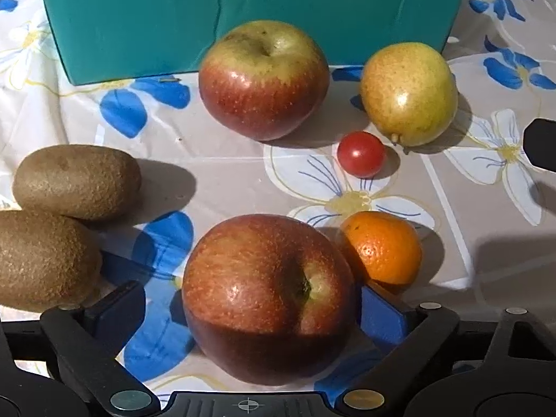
true width of the small red round fruit: 2.7 cm
straight-line distance the large round red apple at pixel (267, 290) to the small red round fruit at pixel (361, 154): 11.8 cm
